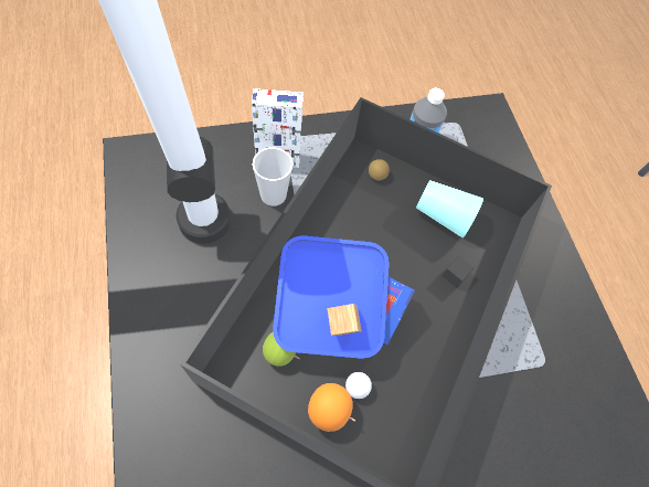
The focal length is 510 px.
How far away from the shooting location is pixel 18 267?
1.665 m

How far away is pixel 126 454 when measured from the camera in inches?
31.52

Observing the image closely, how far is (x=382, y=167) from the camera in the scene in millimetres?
1025

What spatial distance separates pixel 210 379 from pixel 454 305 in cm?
46.3

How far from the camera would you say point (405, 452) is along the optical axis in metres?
0.827

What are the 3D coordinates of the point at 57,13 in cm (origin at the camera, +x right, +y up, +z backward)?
(-112.8, 97.3, -217.8)

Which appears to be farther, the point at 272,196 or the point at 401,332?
the point at 272,196

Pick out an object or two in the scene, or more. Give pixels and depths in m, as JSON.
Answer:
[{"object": "block", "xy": [343, 319], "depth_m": 0.793}, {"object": "cup", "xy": [449, 207], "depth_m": 0.958}, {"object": "tray", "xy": [325, 286], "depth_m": 0.851}]

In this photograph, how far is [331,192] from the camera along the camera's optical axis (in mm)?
1038

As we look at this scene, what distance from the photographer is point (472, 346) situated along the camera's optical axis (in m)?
0.893

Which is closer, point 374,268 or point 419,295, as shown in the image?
point 374,268

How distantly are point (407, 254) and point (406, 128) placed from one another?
24.8 cm

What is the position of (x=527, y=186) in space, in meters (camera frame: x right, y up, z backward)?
(0.386, 0.110, -0.967)

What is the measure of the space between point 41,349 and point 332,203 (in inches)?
43.08

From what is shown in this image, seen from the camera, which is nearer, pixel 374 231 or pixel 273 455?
pixel 273 455

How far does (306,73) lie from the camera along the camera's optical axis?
213.6 centimetres

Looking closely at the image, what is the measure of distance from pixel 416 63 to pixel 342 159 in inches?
52.61

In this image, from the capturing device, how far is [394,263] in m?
0.977
